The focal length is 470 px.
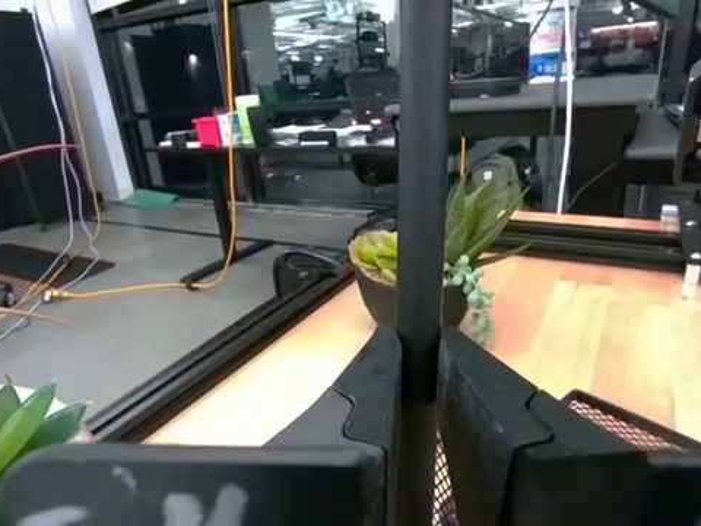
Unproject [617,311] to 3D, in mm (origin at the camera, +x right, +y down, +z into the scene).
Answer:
(227, 42, 396)

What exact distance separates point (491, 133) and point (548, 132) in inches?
3.77

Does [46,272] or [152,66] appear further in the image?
[152,66]

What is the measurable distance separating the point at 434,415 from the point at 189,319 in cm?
237.5

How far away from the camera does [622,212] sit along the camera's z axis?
771 millimetres

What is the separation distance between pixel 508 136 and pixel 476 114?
0.069m

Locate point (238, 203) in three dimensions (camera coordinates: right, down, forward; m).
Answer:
(-0.953, -0.507, 4.076)

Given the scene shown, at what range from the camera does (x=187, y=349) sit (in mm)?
2050

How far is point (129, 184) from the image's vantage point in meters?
4.669

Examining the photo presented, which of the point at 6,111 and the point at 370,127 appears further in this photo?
the point at 6,111

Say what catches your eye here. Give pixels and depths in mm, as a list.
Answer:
- black pen (424,174): 89 mm

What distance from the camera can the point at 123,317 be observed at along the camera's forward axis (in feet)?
7.875

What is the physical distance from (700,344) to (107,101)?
5.039m

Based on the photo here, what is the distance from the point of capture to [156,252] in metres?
3.320

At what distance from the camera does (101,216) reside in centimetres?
437.5

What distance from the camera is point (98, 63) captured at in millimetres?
4299

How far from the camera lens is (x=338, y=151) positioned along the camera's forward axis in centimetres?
188.9

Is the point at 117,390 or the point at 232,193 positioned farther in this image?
the point at 232,193
